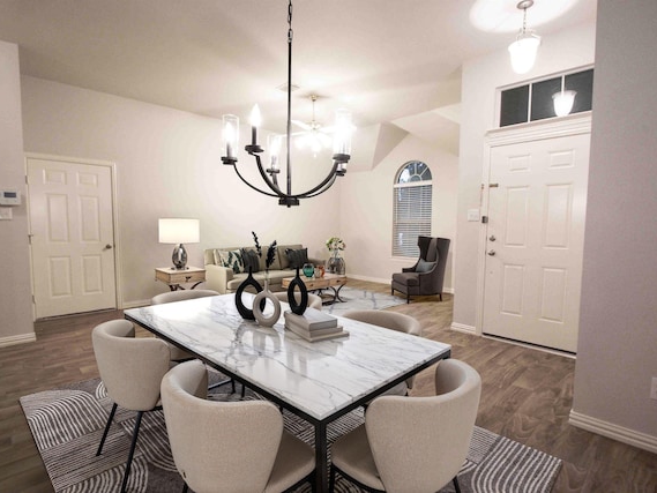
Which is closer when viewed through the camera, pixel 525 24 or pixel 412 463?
pixel 412 463

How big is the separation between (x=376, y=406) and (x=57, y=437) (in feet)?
6.66

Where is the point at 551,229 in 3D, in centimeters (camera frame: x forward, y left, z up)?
(333, -208, 16)

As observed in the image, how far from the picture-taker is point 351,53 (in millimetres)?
3437

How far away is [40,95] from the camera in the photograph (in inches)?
164

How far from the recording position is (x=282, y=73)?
3899mm

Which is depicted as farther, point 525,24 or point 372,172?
point 372,172

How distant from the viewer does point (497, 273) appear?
3.69 metres

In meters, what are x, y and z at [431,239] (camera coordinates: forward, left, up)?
(6.11, -1.76, 0.12)

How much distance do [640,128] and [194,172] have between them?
5.16 meters

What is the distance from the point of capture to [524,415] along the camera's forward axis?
2302 millimetres

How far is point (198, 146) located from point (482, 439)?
5.19 metres

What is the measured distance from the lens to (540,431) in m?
2.13

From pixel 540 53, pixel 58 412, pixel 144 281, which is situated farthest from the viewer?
pixel 144 281

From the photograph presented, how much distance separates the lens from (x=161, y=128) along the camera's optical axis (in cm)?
507

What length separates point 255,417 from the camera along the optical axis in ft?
3.33

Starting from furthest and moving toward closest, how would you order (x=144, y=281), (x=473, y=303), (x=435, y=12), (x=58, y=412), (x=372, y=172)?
(x=372, y=172) > (x=144, y=281) > (x=473, y=303) > (x=435, y=12) > (x=58, y=412)

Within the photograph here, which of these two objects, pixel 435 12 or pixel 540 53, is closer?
pixel 435 12

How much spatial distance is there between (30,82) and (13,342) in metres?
2.88

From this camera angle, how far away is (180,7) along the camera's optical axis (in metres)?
2.73

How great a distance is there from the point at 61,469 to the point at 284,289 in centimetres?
351

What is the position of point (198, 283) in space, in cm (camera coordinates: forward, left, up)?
(515, 187, -53)

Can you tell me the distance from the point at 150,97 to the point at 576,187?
4994mm
